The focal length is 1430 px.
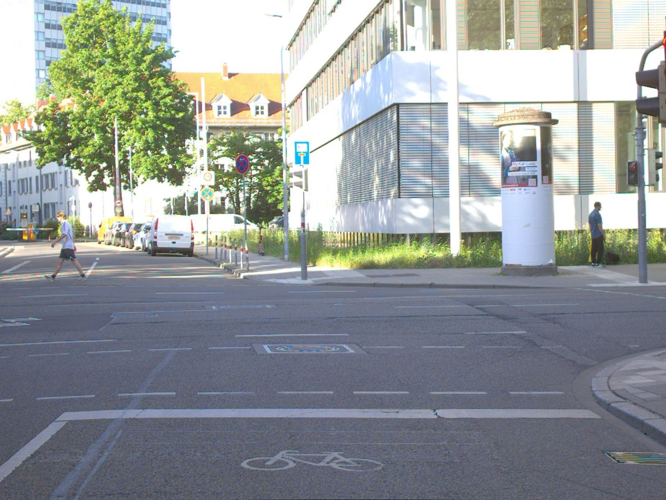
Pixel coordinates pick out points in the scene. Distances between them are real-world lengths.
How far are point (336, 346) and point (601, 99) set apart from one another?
32.2 metres

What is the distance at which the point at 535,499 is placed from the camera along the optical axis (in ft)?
26.8

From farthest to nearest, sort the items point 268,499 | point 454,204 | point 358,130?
point 358,130 > point 454,204 > point 268,499

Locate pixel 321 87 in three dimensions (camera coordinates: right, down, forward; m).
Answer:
(-0.64, -8.98, 79.27)

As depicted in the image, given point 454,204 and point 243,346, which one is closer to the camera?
point 243,346

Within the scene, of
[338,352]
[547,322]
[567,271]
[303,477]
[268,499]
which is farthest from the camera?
[567,271]

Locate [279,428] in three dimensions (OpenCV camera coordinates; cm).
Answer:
(-40, 133, 1072)

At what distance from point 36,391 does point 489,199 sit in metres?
34.8

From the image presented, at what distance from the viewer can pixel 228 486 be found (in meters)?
8.36

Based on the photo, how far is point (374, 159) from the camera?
184 ft

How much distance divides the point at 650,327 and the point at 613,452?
9956 millimetres

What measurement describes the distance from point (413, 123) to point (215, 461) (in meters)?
38.3

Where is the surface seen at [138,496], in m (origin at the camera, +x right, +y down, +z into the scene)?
(-1.11, 1.39, 8.15)

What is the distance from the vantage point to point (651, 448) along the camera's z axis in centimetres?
1005

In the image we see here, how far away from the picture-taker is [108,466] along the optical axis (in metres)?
9.10

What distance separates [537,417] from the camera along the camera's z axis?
1142 centimetres

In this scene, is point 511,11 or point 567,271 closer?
point 567,271

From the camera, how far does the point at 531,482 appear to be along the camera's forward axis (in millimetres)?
8661

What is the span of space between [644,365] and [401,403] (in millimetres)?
3901

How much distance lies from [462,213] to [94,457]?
125 ft

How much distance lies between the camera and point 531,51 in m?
47.2

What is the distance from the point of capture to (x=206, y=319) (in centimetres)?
2184

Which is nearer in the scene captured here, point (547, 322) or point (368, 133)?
point (547, 322)
